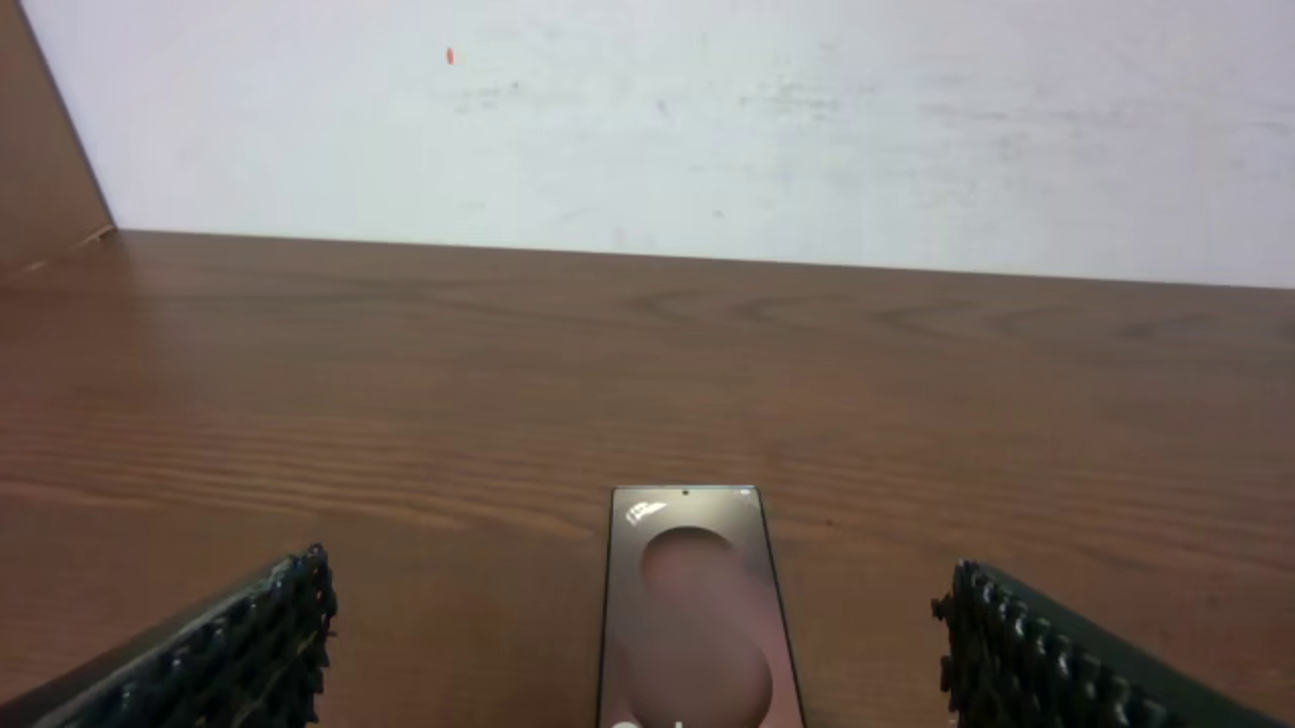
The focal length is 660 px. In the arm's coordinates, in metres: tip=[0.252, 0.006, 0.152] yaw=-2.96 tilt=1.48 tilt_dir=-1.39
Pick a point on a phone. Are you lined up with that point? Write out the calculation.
Phone: at (699, 670)
Going straight down, the gripper lands: below the image
Error right in the image ≈ 0.025 m
Error up in the image ≈ 0.097 m
Image right, in the arm's axes = (cos(yaw), sin(yaw)) = (cos(-2.96), sin(-2.96)) = (-0.984, -0.181)
Image up, in the arm's axes = (-sin(yaw), cos(yaw)) = (0.181, -0.984)
Move = error right × image right + error up × image up = 0.025 × (-0.984, -0.181) + 0.097 × (0.181, -0.984) = (-0.007, -0.100) m
Target = tip + move = (0.252, 0.006) + (-0.007, -0.100) = (0.245, -0.094) m
Distance to move = √((-0.007)² + (-0.100)²) = 0.100 m
Lined up (within 0.02 m)? 0.100 ≥ 0.02, so no
